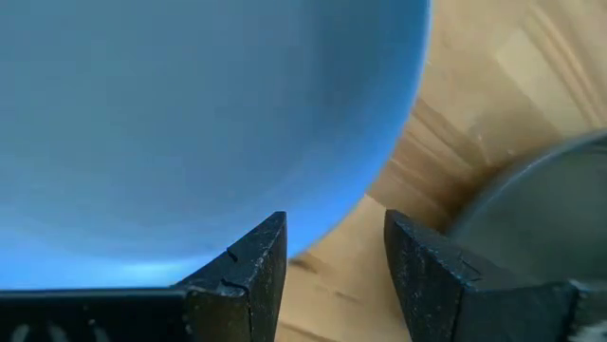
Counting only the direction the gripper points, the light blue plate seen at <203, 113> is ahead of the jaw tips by 3.7 cm.
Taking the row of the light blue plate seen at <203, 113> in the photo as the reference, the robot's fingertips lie below it.
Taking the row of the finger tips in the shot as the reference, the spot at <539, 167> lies above it.
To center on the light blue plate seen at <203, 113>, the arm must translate left.
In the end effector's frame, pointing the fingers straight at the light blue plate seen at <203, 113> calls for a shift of 5.6 cm left and 3.3 cm up.
